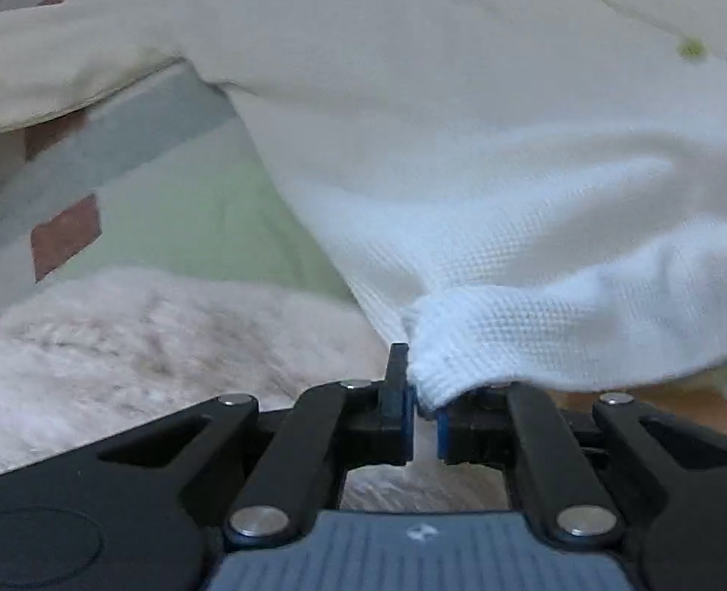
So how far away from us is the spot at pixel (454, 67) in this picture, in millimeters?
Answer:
about 363 millimeters
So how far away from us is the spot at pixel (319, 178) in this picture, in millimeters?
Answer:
about 348 millimeters
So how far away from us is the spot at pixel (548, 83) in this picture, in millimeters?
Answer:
about 342 millimeters
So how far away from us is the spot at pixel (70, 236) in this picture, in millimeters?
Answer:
about 400 millimeters
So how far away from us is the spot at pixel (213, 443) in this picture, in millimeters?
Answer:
about 87 millimeters
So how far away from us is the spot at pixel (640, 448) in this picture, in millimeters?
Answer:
about 77 millimeters
